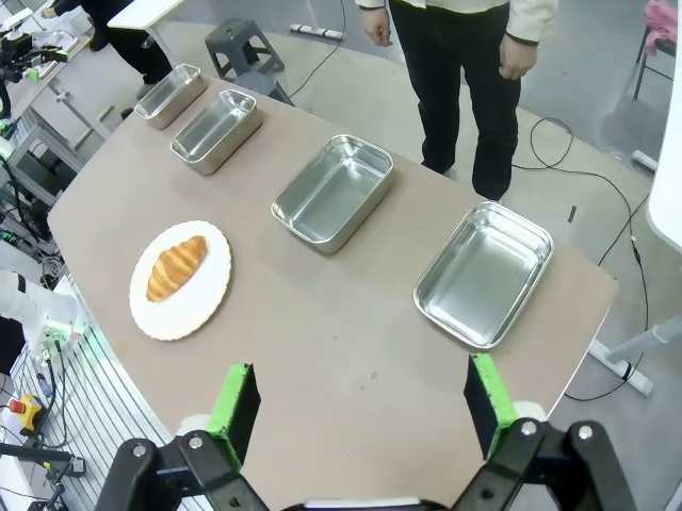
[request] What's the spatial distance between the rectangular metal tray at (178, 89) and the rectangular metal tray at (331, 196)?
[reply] 0.631 m
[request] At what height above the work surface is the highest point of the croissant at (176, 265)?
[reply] 0.036 m
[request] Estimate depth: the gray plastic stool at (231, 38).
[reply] 1.960 m
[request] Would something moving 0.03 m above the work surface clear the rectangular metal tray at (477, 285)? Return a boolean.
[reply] false
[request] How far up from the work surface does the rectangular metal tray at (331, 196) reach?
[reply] 0.053 m
